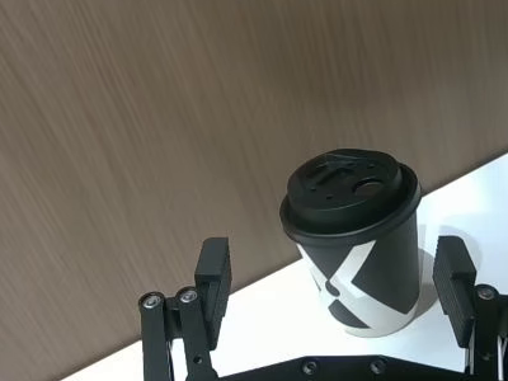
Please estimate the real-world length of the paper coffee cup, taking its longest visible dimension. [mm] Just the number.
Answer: 122
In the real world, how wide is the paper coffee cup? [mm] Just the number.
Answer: 76
